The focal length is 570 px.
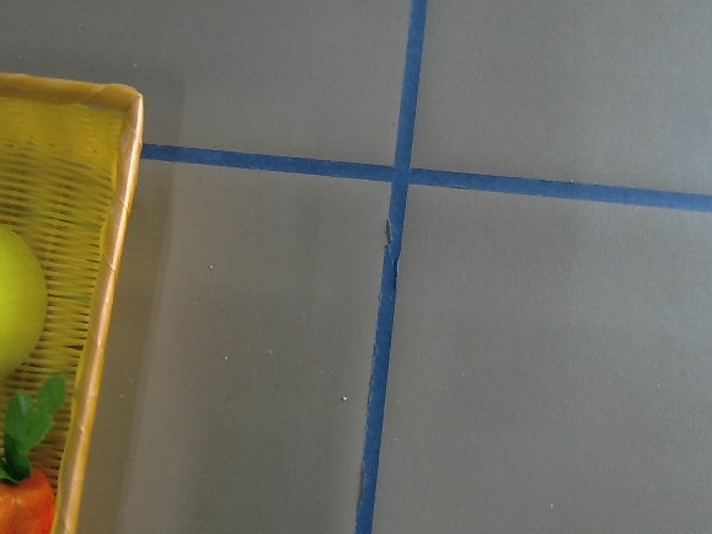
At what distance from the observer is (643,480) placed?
33.8 cm

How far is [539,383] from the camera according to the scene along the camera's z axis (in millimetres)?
345

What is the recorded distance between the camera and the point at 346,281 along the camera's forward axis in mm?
356

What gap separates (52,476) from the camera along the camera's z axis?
0.345 metres

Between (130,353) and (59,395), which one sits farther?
(130,353)

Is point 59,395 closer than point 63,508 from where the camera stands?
No

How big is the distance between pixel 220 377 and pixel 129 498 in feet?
0.307

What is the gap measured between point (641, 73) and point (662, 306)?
14.6 centimetres

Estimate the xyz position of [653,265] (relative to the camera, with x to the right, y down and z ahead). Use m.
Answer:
(0.182, -0.001, 0.345)

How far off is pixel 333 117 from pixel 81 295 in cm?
19.6

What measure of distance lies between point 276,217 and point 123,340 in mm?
124

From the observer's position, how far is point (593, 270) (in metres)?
0.347

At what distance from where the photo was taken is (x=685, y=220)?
0.345 metres

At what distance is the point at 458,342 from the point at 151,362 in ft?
0.629

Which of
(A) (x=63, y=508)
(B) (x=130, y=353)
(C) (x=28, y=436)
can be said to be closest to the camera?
(A) (x=63, y=508)

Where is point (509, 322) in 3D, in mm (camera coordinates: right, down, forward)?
(94, 34, 348)

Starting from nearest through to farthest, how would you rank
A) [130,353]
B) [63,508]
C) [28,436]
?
[63,508] < [28,436] < [130,353]

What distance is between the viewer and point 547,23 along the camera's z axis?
357mm

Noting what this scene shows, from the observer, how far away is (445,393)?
1.143ft

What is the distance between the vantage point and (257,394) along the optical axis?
0.355 m

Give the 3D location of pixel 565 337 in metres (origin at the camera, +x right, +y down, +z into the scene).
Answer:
(0.127, 0.043, 0.346)

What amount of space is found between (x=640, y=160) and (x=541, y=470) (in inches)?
7.83
